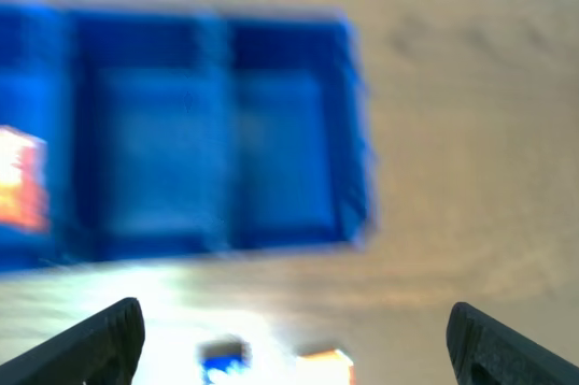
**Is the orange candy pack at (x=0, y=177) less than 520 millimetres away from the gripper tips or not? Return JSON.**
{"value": true}

